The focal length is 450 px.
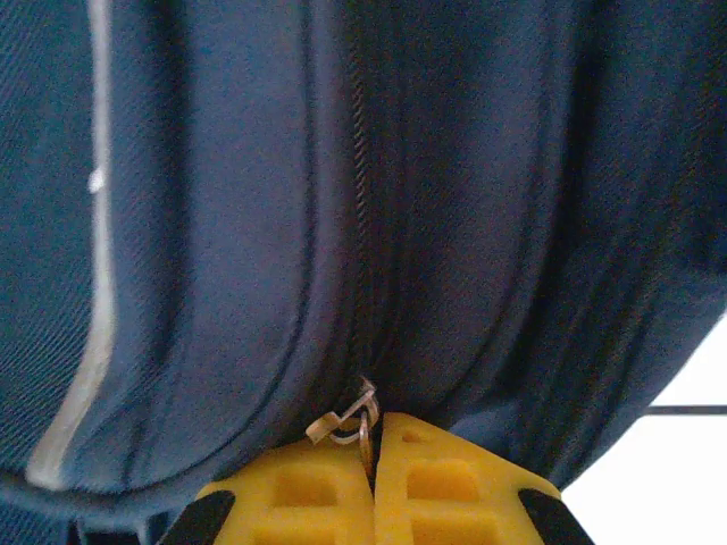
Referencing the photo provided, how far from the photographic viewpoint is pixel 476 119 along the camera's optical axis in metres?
0.095

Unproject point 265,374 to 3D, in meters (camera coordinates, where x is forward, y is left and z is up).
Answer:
(0.082, 0.018, -0.018)

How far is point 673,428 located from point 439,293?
0.340ft

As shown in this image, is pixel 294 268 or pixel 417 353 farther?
pixel 417 353

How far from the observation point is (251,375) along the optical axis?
0.270ft

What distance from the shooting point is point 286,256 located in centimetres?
8.0

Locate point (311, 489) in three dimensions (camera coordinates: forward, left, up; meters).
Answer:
(0.070, 0.008, -0.033)

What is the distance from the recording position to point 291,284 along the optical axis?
0.080 metres

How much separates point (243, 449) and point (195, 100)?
0.063 metres

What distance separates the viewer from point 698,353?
138 mm

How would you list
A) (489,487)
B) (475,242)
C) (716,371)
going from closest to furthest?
(489,487)
(475,242)
(716,371)

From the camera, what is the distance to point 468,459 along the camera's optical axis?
0.232ft

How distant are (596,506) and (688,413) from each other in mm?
44

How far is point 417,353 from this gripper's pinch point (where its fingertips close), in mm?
22

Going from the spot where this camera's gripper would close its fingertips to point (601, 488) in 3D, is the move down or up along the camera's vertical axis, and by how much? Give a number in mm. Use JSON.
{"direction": "down", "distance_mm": 38}

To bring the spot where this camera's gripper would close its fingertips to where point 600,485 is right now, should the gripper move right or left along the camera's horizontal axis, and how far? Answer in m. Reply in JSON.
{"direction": "right", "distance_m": 0.079}

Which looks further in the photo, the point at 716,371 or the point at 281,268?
the point at 716,371

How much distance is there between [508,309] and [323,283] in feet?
0.154

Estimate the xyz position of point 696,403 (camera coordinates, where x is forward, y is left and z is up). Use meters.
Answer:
(0.139, -0.105, -0.040)

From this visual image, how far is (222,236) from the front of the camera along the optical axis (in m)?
0.081

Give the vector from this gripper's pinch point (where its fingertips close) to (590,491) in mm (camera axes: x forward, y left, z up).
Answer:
(59, -76, -39)

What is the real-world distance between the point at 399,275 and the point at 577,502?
0.120 meters

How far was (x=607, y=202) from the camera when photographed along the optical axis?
105 millimetres

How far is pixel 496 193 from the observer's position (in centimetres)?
9.7

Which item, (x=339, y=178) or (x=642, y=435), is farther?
(x=642, y=435)

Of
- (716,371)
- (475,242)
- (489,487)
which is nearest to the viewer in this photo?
(489,487)

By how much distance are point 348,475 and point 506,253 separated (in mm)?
58
